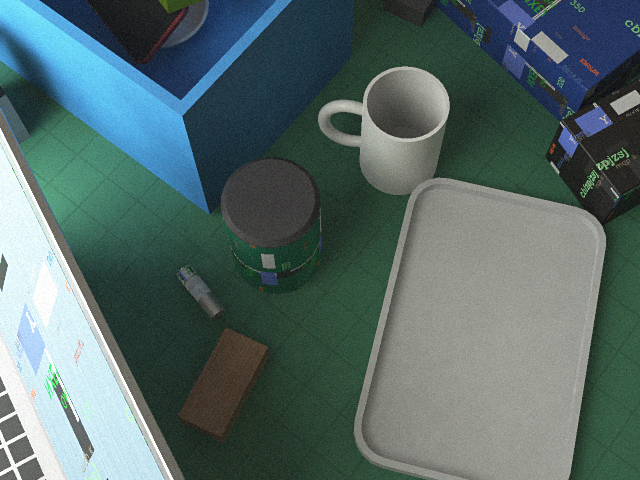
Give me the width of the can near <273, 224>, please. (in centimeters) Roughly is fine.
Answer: 7 centimeters.
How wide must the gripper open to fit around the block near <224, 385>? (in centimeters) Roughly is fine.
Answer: 4 centimeters.
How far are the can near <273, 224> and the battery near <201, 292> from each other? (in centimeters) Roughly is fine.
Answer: 12 centimeters.
